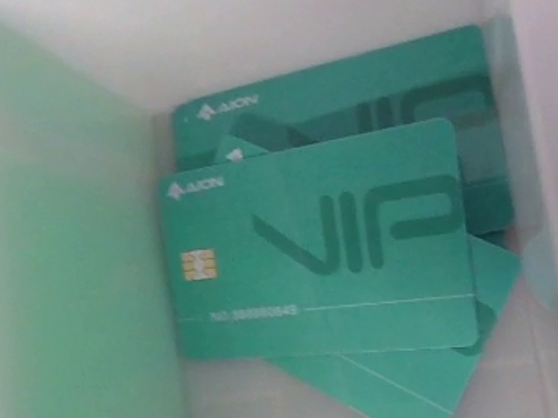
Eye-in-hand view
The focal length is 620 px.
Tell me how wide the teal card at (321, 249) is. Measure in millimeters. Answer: 55
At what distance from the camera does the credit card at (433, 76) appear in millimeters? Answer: 162
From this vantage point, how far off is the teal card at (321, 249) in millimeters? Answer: 162
